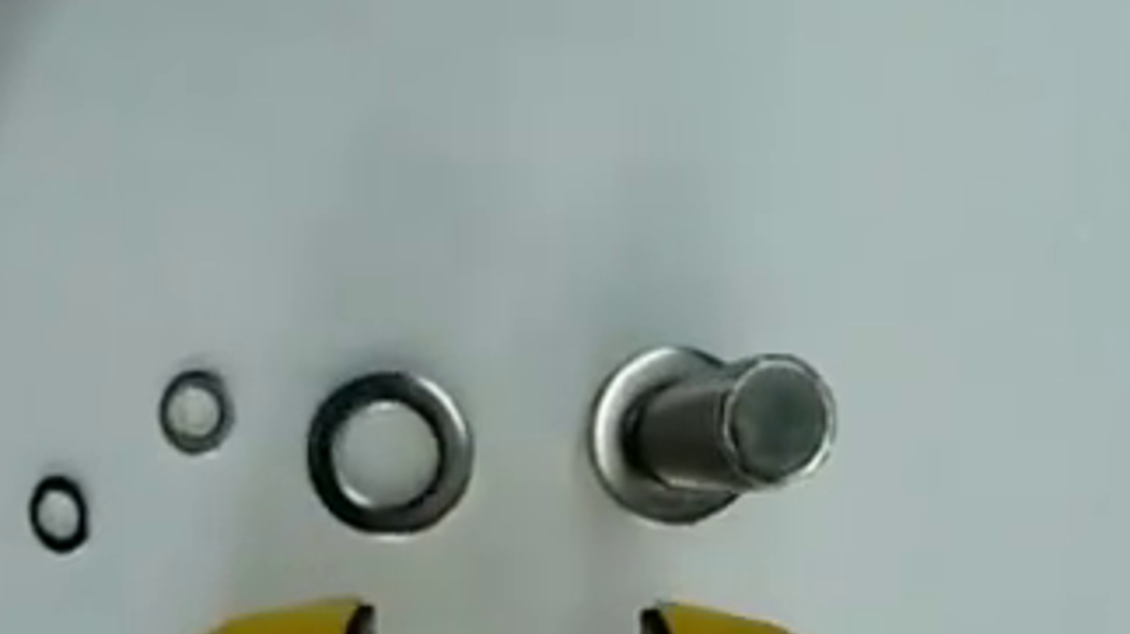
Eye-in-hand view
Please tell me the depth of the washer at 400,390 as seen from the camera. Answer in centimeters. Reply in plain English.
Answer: The washer at 400,390 appears at a camera distance of 15.6 cm.
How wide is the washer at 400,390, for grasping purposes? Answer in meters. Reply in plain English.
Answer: The washer at 400,390 is roughly 0.034 m across.
